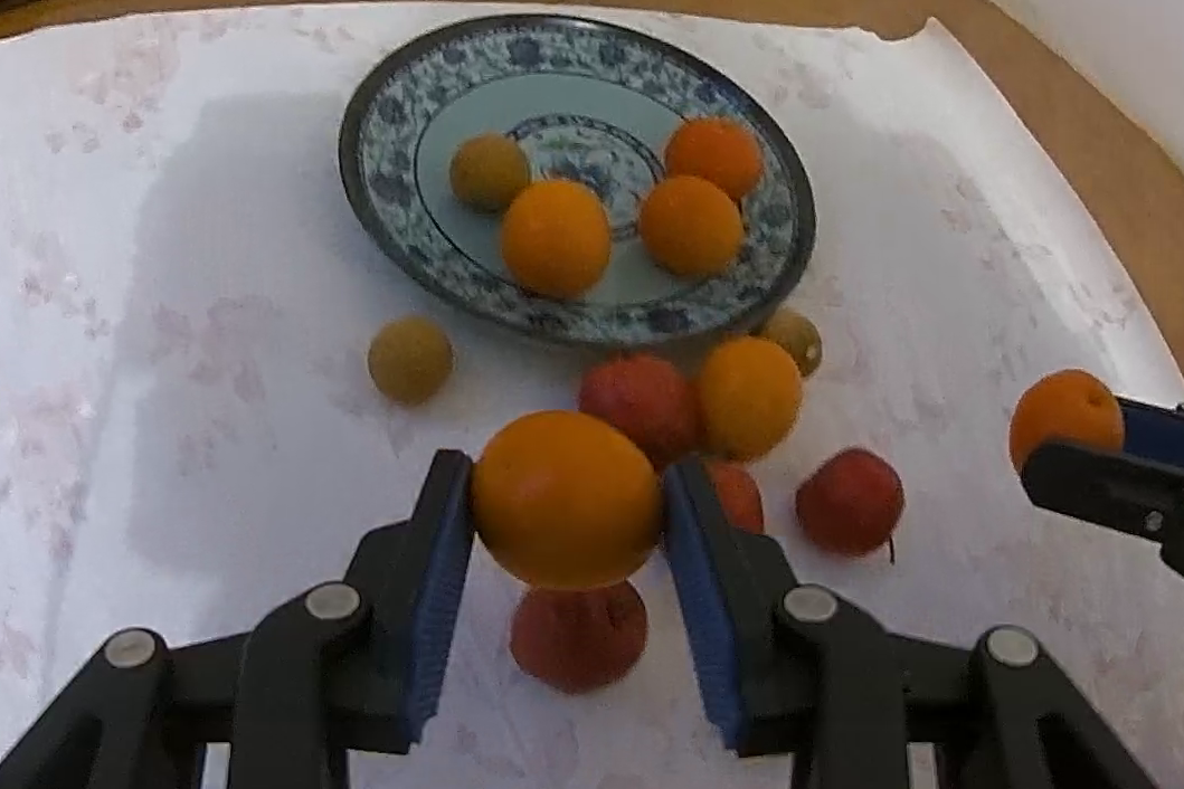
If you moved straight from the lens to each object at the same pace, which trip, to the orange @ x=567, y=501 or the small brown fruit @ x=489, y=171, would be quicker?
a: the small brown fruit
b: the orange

b

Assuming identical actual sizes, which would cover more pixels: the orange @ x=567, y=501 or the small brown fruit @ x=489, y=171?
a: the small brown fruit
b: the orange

b

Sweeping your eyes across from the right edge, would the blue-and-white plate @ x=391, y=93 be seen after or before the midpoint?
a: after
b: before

a

